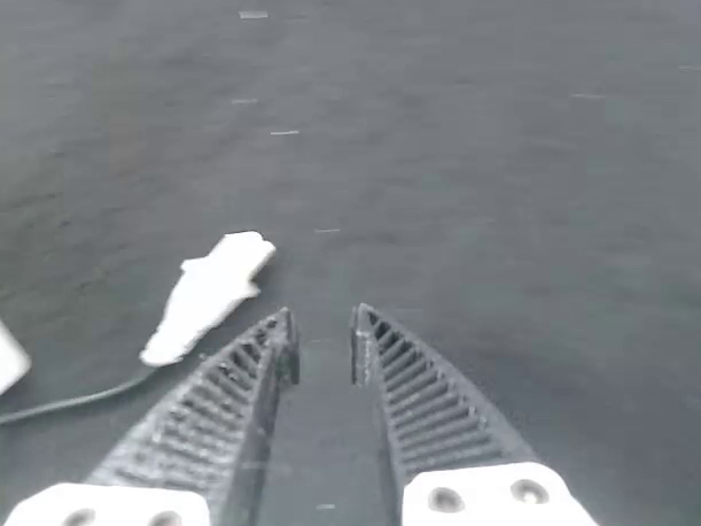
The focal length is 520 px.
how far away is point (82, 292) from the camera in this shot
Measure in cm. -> Roughly 18.7 cm.
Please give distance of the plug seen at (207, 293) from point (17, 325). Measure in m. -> Best guess: 0.068 m.
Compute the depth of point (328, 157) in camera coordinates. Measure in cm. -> About 19.9 cm from the camera.
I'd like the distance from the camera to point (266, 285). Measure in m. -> Maybe 0.184 m.
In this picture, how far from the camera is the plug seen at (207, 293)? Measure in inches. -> I'd say 7.2 in.
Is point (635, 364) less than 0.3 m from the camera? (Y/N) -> Y
